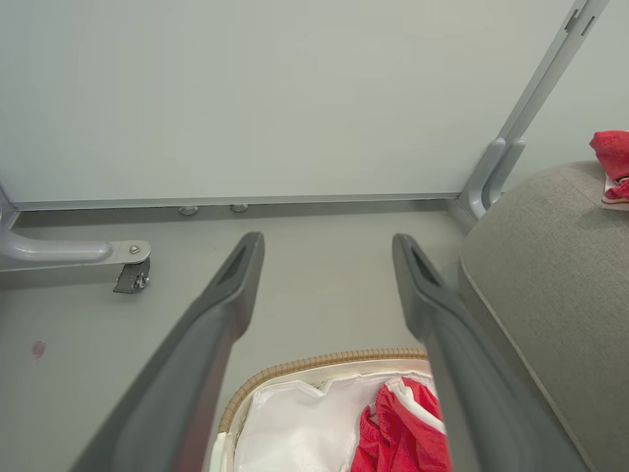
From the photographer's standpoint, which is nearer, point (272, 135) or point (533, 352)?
point (533, 352)

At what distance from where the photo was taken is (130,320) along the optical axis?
54.5 centimetres

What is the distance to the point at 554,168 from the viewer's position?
47.6cm

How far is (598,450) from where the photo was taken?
0.351 m

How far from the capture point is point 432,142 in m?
0.701

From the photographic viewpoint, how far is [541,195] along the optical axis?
0.457 m

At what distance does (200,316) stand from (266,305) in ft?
1.768

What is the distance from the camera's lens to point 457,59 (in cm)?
58.3

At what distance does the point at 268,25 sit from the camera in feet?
1.578

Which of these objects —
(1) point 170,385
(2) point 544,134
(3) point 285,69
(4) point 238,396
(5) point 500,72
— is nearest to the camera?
(1) point 170,385

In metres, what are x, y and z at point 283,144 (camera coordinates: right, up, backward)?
(-0.059, 0.177, -0.623)

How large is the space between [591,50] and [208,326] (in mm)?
905

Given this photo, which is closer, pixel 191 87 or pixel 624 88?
pixel 191 87

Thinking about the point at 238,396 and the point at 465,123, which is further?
the point at 465,123

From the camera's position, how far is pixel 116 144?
54.8 centimetres

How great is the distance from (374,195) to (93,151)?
1.892ft

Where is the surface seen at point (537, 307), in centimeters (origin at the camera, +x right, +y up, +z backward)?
(31.9, -10.1, -43.6)

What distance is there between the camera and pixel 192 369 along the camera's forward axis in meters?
0.068

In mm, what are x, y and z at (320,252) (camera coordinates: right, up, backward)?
(14, -38, -724)

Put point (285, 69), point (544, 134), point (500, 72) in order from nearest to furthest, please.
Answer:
point (285, 69) → point (500, 72) → point (544, 134)

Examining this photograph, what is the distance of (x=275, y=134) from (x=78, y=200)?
39.8 centimetres

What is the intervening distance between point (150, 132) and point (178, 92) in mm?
90

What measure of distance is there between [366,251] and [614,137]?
0.473 meters
